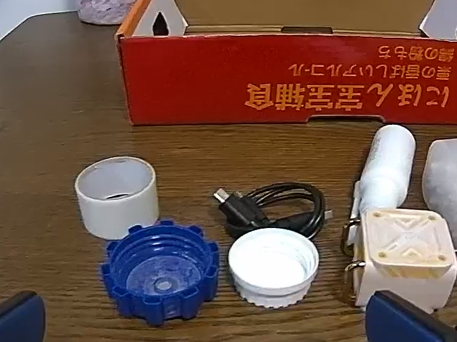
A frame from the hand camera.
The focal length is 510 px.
1. Once the picture is given a quarter turn to the left, is the white cap located at (x=272, y=266) positioned lower or higher than the blue cap located at (x=160, y=279)?
(a) lower
(b) higher
(b) higher
2. If a sheet were pulled sideways across the picture so it covered the white cap located at (x=272, y=266) before the blue cap located at (x=160, y=279), which side would it come from, right or left?
(a) right
(b) left
(a) right
